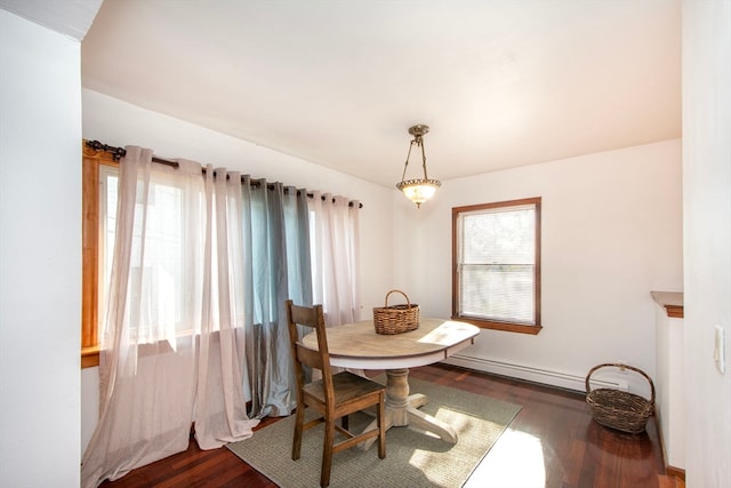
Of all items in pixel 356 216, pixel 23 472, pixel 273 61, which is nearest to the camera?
pixel 23 472

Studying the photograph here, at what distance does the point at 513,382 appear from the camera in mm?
3439

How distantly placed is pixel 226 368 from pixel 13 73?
2.04 metres

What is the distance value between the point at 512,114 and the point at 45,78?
8.40ft

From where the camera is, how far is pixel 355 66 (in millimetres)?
1758

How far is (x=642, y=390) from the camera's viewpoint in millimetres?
2850

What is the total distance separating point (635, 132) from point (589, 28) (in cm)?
167

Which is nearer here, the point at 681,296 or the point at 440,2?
the point at 440,2

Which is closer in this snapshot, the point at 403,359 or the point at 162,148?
the point at 403,359

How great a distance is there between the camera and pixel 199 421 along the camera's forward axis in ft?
7.47

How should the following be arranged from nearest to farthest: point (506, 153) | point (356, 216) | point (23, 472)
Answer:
point (23, 472)
point (506, 153)
point (356, 216)

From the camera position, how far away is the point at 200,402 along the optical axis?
2295 mm

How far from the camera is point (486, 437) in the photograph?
2.36 metres

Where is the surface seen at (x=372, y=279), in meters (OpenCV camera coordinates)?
(0.10, 0.47, 4.25)

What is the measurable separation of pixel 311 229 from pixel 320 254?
28 cm

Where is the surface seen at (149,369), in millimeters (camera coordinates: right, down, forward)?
(-1428, 829, 2117)

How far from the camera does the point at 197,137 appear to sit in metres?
2.53

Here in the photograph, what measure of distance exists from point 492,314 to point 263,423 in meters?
2.67

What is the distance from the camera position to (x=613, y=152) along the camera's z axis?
307 centimetres

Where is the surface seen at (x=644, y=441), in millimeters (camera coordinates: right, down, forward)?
(2021, 1430, 2322)

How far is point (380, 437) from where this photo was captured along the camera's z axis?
2.08m

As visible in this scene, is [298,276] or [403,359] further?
[298,276]

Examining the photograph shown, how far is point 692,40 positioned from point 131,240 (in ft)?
9.18
